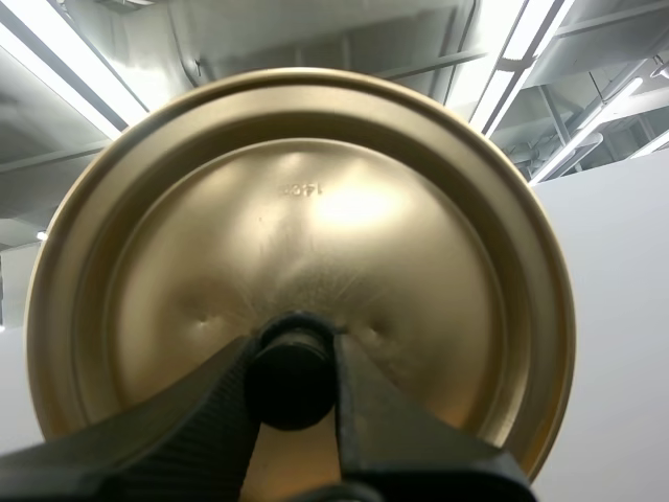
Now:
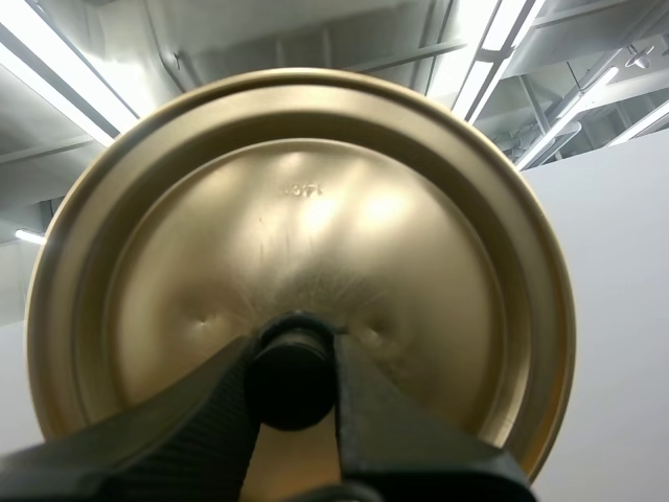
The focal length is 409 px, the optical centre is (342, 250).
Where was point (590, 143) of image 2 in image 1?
[611, 155]
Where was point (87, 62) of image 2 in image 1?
[110, 67]
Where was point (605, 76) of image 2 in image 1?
[629, 87]
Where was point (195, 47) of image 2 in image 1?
[217, 54]
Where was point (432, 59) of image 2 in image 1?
[452, 68]
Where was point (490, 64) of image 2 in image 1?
[511, 73]
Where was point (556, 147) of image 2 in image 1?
[576, 159]
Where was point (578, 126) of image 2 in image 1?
[599, 137]
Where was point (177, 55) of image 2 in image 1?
[198, 62]
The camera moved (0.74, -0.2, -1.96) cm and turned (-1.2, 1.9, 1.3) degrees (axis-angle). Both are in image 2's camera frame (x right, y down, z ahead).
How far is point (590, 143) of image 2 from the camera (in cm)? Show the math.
Same point in image 1: (611, 155)
Lens distortion: small
With the camera's turn undone = (611, 155) rotated by (1.2, -1.9, -1.3) degrees = (591, 142)
Disparity in x = 591 - 590 = 1 px, too small to triangulate
Estimated depth ≈ 460.1 cm
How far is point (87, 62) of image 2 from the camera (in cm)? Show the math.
Same point in image 1: (110, 67)
Lens distortion: small
With the camera's turn undone = (110, 67) rotated by (1.2, -1.9, -1.3) degrees = (85, 58)
Disparity in y = 58 - 62 = -4 px, too small to triangulate
Estimated depth ≈ 154.7 cm
